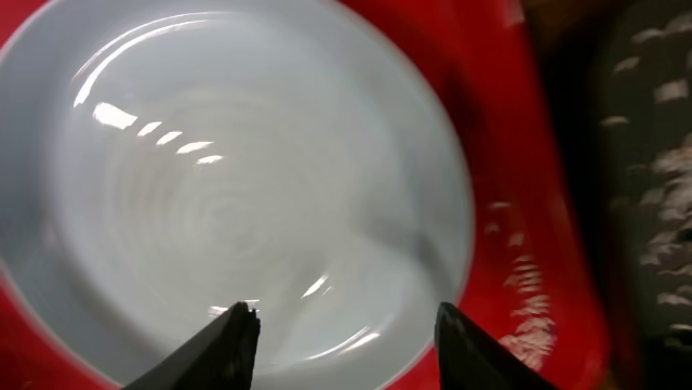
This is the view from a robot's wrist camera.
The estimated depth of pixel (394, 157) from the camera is 136mm.
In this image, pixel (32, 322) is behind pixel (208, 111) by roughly 39mm.
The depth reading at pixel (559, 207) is 137mm.
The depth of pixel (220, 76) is 129mm.
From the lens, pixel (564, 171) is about 133mm away.
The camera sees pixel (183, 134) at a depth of 137mm.
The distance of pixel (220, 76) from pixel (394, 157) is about 72mm.
